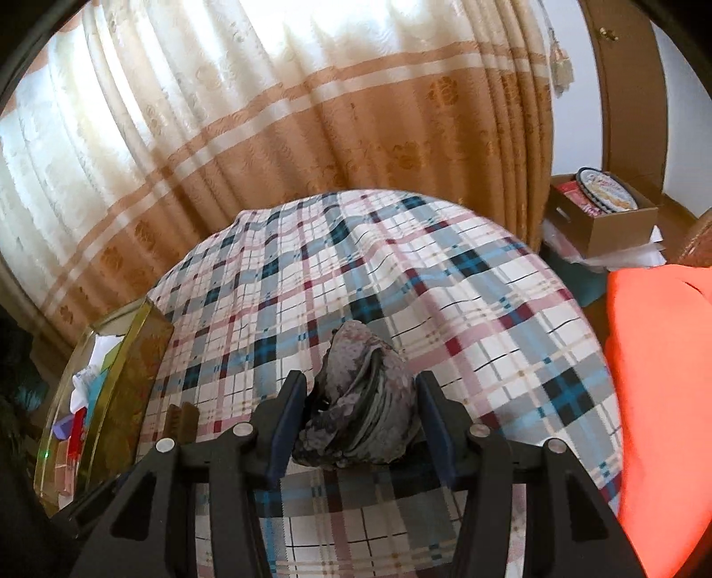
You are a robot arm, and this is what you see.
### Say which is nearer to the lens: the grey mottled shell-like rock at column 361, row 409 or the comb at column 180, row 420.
grey mottled shell-like rock

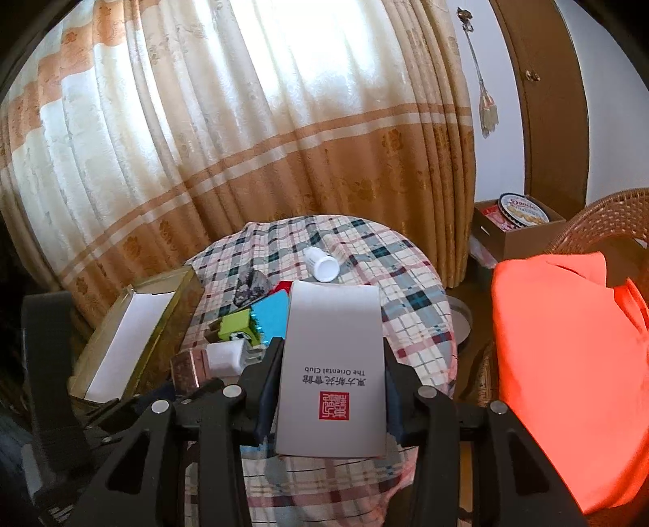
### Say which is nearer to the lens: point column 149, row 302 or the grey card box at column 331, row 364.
grey card box at column 331, row 364

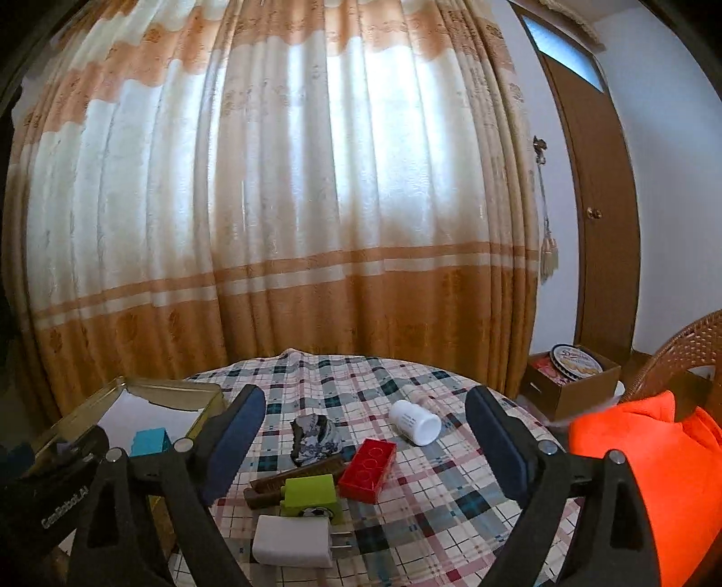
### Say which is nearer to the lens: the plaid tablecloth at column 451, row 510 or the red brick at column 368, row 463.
plaid tablecloth

